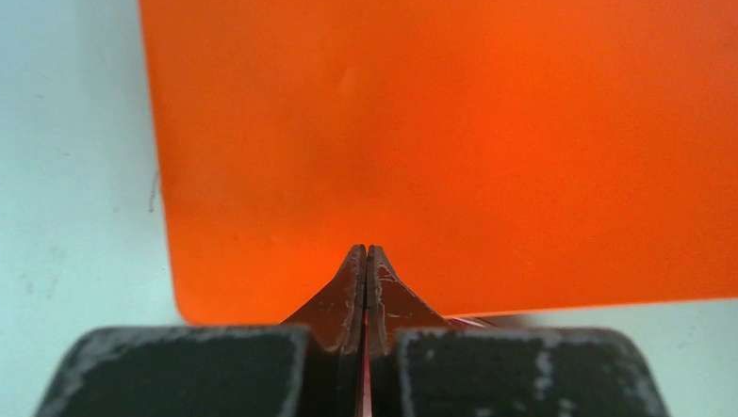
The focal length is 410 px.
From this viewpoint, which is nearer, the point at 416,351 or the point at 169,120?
the point at 416,351

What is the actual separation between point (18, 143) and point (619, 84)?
335 mm

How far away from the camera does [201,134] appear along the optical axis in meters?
0.22

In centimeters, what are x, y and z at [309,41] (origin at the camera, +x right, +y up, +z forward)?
(-3.2, 9.0, 21.8)

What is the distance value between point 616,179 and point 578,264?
5.7 centimetres

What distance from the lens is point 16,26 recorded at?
206 mm

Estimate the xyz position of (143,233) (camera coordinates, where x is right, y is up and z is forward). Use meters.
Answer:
(-0.125, -0.014, 0.225)

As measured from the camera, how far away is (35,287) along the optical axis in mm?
218

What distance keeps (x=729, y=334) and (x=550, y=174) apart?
0.21 metres

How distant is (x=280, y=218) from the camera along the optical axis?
0.755 ft

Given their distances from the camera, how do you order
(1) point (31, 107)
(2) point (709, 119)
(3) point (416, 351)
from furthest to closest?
(2) point (709, 119), (1) point (31, 107), (3) point (416, 351)

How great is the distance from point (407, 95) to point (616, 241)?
0.520 ft

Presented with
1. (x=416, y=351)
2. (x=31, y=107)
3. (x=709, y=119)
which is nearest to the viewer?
(x=416, y=351)

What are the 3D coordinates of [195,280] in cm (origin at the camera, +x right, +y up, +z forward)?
(-9.8, -4.0, 22.9)

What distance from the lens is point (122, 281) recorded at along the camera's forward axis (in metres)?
0.23

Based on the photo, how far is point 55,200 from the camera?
0.707ft

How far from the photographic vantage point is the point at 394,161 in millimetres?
233

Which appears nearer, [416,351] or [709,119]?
[416,351]

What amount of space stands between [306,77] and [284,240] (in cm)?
9.2

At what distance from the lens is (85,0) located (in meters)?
0.21

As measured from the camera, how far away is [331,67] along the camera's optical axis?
22.1cm

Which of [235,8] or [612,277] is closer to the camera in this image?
[235,8]

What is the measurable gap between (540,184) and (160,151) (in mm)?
218
